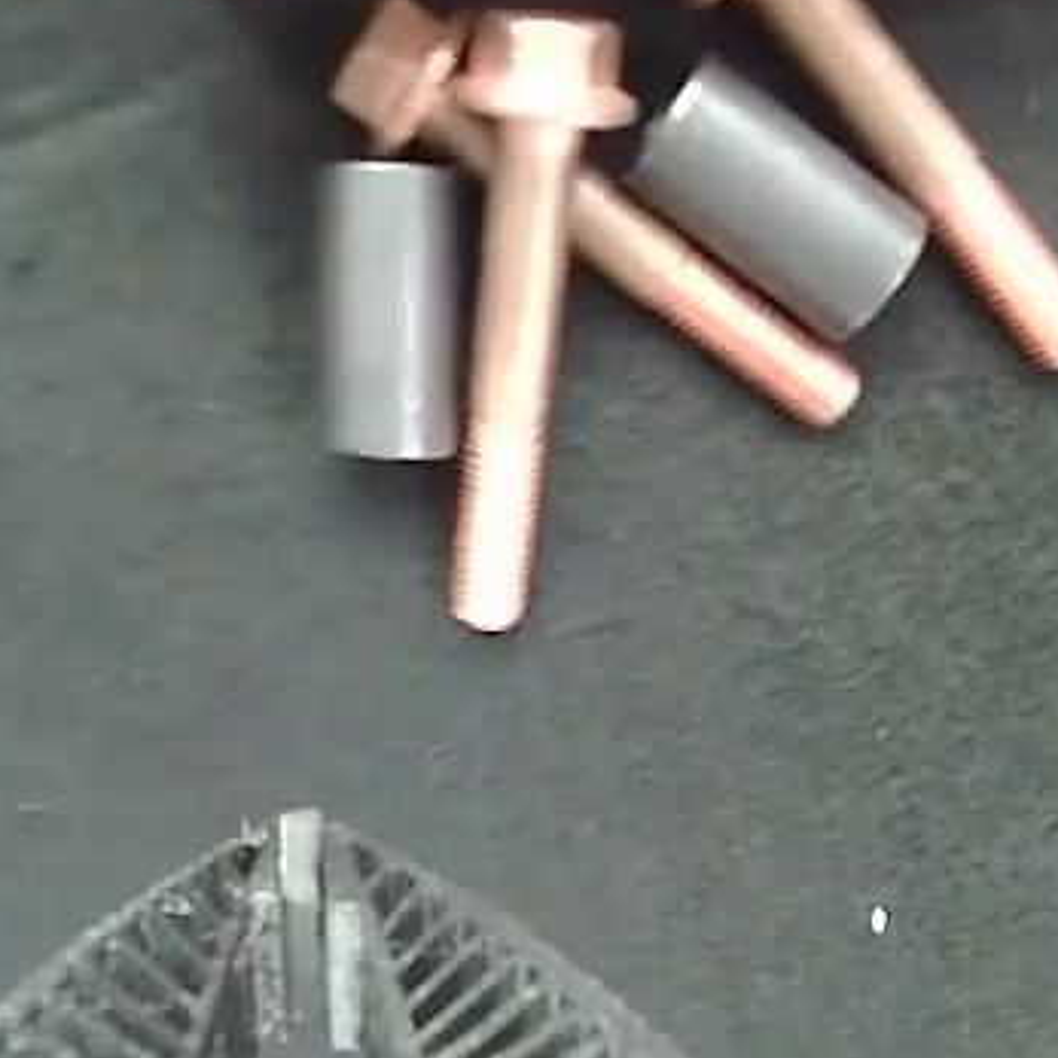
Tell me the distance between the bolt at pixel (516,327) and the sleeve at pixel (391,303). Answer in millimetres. About 15 millimetres.
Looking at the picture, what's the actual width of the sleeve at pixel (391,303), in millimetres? Something like 18 millimetres.
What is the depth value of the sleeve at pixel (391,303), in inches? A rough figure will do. The sleeve at pixel (391,303) sits about 7 inches away.
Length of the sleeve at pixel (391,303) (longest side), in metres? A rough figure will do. I'd put the sleeve at pixel (391,303) at 0.03 metres.
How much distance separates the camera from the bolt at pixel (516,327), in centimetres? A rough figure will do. 17 centimetres.
